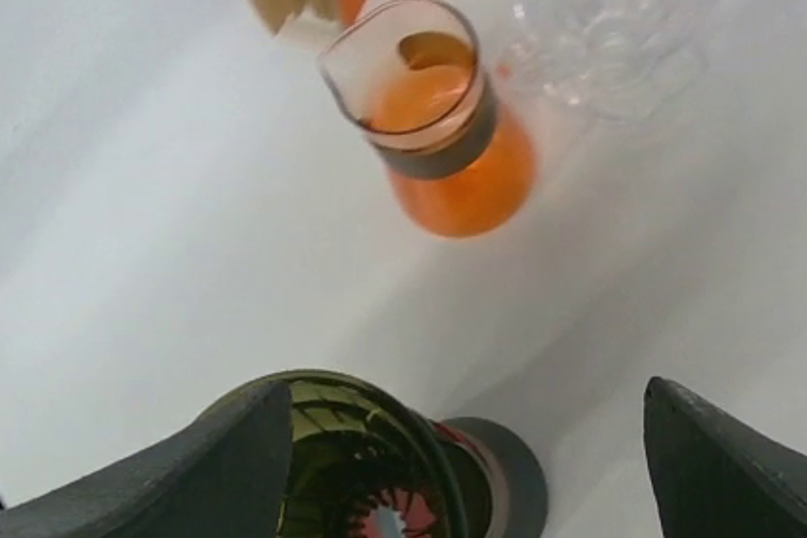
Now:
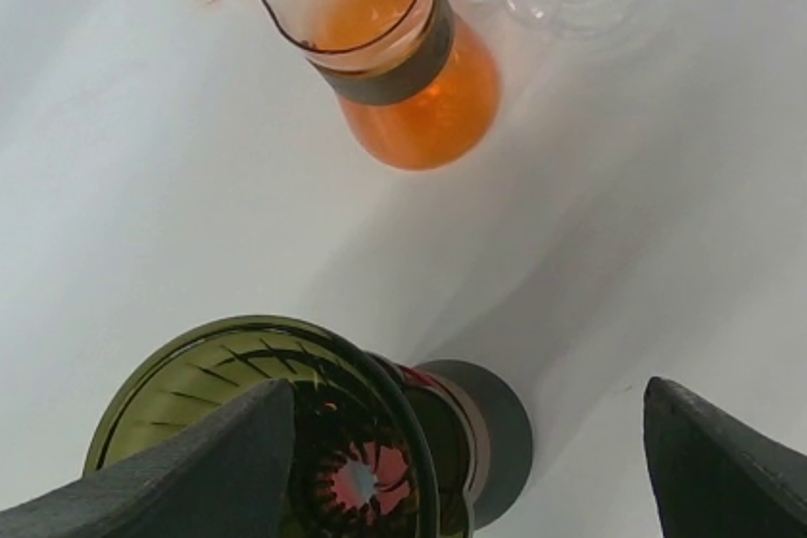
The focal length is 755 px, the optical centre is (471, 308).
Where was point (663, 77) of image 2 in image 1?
[688, 166]
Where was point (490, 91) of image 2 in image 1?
[527, 170]
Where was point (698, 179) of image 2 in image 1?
[716, 262]
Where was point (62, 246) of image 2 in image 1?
[118, 287]
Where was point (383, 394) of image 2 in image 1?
[422, 447]
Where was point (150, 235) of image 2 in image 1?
[201, 282]
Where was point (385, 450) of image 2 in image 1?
[416, 498]
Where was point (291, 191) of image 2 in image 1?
[335, 249]
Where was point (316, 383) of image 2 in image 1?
[361, 433]
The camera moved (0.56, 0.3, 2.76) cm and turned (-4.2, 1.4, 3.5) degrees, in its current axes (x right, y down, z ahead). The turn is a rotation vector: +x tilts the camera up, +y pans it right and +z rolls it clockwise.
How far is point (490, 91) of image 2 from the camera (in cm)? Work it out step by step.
Match in image 1: (527, 170)
Lens distortion: small
With the camera's turn undone = (527, 170) rotated by (4.2, -1.4, -3.5) degrees = (499, 110)
Parallax in y = 110 - 91 = 19 px
Pixels from centre = 110 - 308 = -198 px
Depth = (focal length * move down - pixels from centre * move ahead) / parallax = (755 * 0.3 - (-198) * 2.76) / 19 = (226.5 - (-546.48)) / 19 = 772.98 / 19 = 40.7 cm
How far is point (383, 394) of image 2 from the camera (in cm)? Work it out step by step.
Match in image 1: (422, 447)
Lens distortion: small
With the camera's turn undone = (422, 447) rotated by (4.2, -1.4, -3.5) degrees = (411, 394)
Parallax in x = 411 - 383 = 28 px
Pixels from centre = 411 - 471 = -60 px
Depth = (focal length * move right - pixels from centre * move ahead) / parallax = (755 * 0.56 - (-60) * 2.76) / 28 = (422.8 - (-165.6)) / 28 = 588.4 / 28 = 21.0 cm
